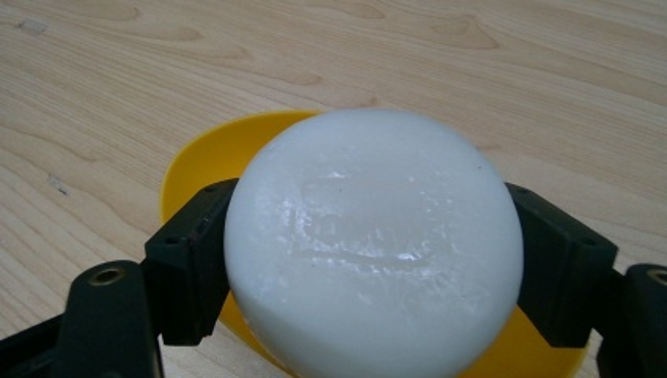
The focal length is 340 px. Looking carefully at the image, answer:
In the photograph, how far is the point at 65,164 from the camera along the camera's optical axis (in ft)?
0.590

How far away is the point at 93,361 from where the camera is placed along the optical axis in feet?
0.153

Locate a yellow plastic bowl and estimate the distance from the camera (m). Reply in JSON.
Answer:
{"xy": [206, 155], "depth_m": 0.117}

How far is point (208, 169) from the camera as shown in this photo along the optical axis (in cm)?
11.9

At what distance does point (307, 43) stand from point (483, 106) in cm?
10.5

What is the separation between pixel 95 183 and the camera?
17.4 centimetres

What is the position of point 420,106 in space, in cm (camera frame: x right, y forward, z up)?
(4.6, 17.8, 4.3)

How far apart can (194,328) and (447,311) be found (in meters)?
0.050

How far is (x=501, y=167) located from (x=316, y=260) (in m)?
0.129

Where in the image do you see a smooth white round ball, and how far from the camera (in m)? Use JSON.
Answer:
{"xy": [372, 243], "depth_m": 0.068}

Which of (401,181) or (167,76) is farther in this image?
(167,76)

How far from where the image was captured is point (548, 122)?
17.0cm

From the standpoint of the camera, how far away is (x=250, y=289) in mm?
68

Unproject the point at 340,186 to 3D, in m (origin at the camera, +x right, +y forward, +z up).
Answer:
(0.002, 0.073, 0.000)

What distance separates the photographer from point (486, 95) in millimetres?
178

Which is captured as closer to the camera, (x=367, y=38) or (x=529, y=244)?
(x=529, y=244)

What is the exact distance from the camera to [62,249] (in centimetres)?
16.2

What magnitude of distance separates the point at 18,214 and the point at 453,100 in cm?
22.9
